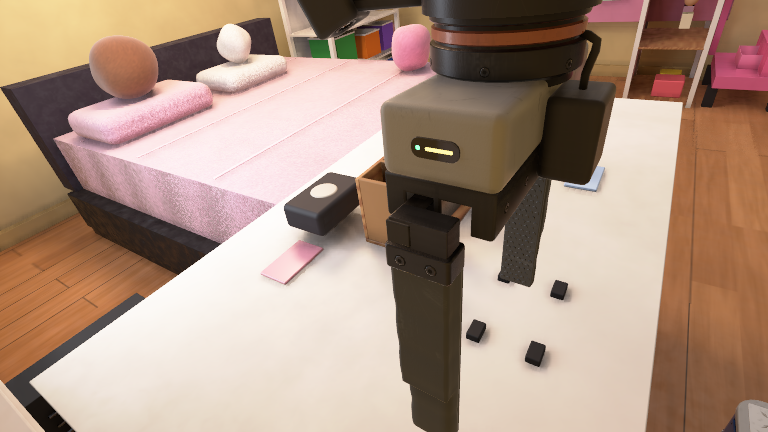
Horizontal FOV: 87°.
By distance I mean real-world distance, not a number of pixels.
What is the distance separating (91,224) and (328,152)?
1585mm

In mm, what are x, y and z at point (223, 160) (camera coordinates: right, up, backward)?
(-615, 213, -1543)

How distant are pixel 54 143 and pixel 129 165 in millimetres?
702

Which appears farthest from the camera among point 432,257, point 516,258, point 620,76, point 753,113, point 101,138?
point 620,76

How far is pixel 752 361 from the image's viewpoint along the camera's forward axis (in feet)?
4.032

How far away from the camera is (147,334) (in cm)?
59.7

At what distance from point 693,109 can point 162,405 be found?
3.418 metres

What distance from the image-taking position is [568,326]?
525mm

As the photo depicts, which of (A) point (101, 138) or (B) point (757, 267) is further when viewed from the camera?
(A) point (101, 138)

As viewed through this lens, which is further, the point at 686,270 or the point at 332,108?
the point at 332,108

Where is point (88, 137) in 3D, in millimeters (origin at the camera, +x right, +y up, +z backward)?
(-1370, 364, -1868)

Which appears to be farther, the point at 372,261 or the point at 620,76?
the point at 620,76

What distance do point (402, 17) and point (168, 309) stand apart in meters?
4.286

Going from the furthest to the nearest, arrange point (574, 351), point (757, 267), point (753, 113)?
1. point (753, 113)
2. point (757, 267)
3. point (574, 351)

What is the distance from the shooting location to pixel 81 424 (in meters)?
0.488

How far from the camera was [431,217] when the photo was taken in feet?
0.478

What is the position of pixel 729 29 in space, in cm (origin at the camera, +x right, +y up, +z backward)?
(253.4, 136.8, -295.5)

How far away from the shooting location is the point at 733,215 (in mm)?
1796

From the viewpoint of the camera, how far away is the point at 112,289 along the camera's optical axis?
73.32 inches

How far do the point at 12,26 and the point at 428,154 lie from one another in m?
2.954

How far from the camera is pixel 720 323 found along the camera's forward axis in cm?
135.1

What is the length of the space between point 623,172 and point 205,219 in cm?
138.8

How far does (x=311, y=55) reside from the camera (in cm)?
348.9
